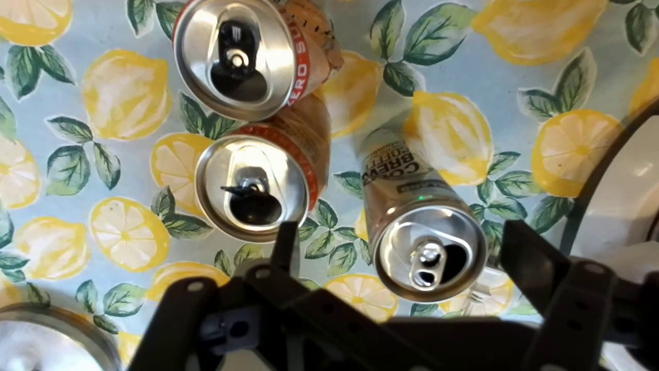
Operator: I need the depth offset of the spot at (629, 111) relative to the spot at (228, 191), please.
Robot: 13.0 cm
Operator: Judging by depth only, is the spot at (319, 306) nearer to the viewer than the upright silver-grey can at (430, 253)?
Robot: Yes
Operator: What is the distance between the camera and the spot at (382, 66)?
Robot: 29.2 cm
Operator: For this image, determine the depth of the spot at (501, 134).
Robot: 30.9 cm
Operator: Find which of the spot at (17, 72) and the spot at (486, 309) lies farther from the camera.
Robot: The spot at (486, 309)
